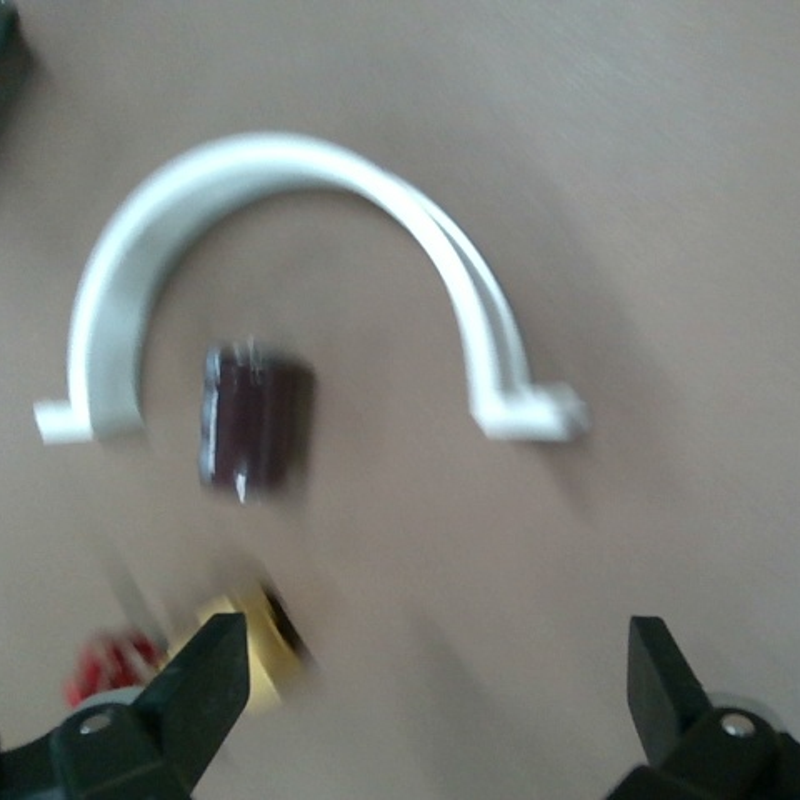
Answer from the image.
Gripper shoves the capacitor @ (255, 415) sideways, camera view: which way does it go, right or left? left
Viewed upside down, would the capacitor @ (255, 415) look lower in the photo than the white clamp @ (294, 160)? no
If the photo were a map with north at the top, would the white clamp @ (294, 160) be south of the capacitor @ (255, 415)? no
